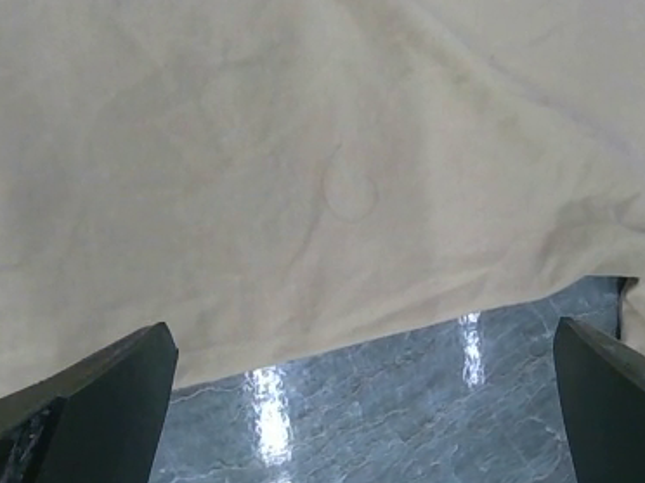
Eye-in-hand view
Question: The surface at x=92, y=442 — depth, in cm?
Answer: 10.9

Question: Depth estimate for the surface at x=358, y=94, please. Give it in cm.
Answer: 26.8

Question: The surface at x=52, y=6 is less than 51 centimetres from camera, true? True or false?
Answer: true

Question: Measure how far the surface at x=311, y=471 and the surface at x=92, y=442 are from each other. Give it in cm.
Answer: 17.9

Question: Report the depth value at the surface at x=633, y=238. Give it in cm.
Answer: 32.8

